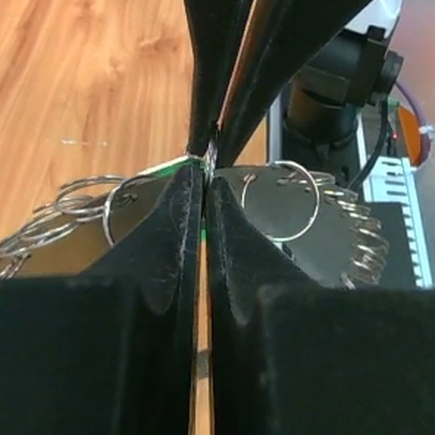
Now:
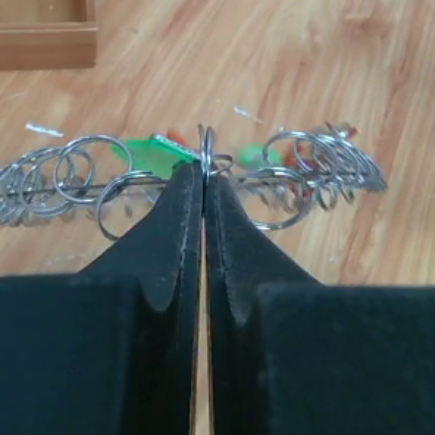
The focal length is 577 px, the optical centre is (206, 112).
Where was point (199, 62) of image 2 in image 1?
[24, 117]
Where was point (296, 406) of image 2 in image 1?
on the gripper
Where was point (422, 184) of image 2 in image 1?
hidden
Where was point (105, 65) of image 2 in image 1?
out of view
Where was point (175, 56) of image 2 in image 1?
[4, 119]
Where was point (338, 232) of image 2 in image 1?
hidden
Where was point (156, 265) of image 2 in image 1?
on the gripper
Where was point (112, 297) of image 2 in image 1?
on the gripper
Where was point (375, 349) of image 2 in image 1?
on the gripper
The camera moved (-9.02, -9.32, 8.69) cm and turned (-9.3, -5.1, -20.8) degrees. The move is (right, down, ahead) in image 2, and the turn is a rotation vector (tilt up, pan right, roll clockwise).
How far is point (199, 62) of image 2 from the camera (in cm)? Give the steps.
Same point in image 1: (24, 117)
Lens distortion: small
Without the rotation = (24, 117) rotated by (9.3, 5.1, 20.8) degrees = (102, -30)
Parallax in x = 102 - 199 = -97 px
Pixels from centre = 102 - 206 = -104 px
Depth = (focal length * move right - pixels from centre * move ahead) / parallax = (577 * (-9.02) - (-104) * 8.69) / (-97) = (-5204.54 - (-903.76)) / (-97) = -4300.78 / (-97) = 44.3 cm
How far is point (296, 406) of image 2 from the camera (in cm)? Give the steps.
Same point in image 1: it moves with the camera, so can't triangulate
Depth ~ 3.0 cm
